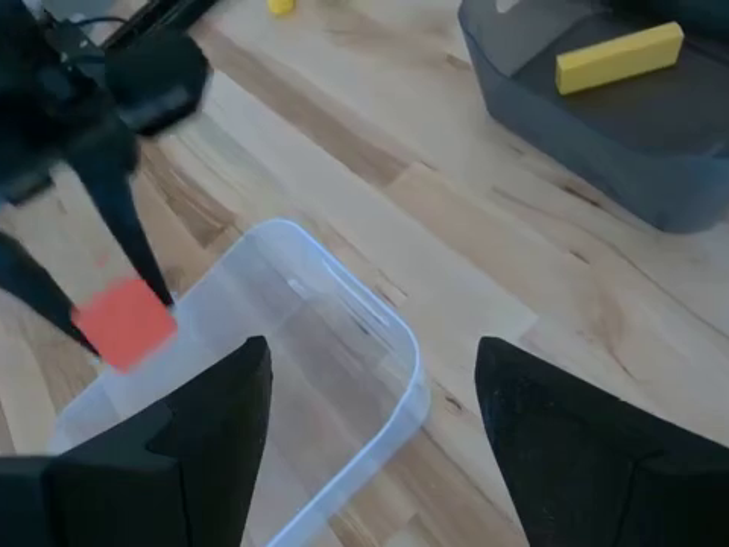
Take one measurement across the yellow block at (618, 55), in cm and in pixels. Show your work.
True size ≈ 2.7 cm
Edge pixels: (614, 40), (625, 78)
Size in pixels = √((625 − 614)² + (78 − 40)²) = 40 px
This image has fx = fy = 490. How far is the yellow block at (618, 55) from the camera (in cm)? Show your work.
Depth = focal length × true size / size in pixels = 490 × 2.7 / 40 = 33.1 cm
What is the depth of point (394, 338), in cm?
32.2
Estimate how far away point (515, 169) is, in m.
0.344
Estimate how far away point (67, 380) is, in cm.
40.9
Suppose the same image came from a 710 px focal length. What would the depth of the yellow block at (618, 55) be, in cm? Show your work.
Depth = focal length × true size / size in pixels = 710 × 2.7 / 40 = 47.9 cm
